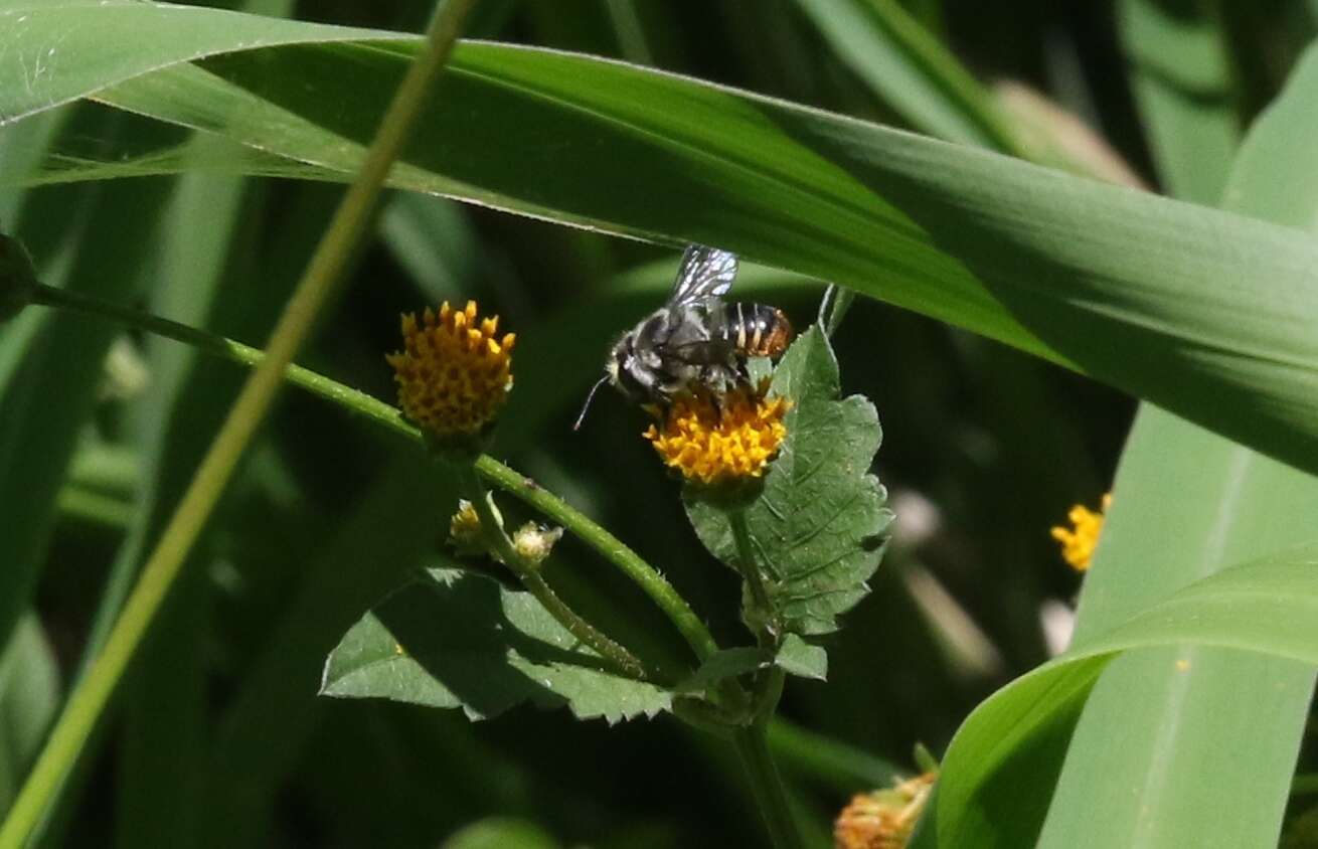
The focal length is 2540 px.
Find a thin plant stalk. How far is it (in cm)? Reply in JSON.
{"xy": [406, 432], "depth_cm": 14.3}
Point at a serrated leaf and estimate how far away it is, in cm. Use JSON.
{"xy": [476, 656], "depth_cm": 14.2}
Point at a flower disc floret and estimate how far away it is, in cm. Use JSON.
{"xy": [719, 436], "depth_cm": 14.7}
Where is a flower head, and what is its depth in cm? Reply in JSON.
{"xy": [452, 370], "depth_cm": 14.5}
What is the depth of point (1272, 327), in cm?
14.4
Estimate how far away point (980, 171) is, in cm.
14.1
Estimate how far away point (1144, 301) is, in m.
0.142
